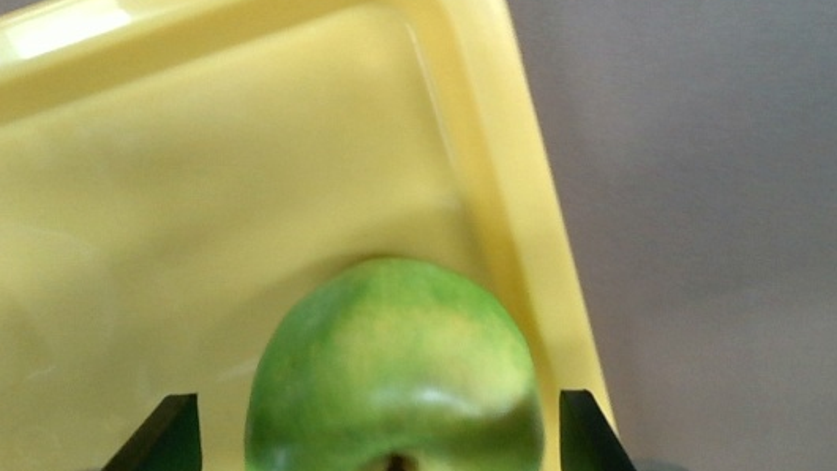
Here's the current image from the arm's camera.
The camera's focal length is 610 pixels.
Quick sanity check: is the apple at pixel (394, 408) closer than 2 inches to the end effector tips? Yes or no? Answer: Yes.
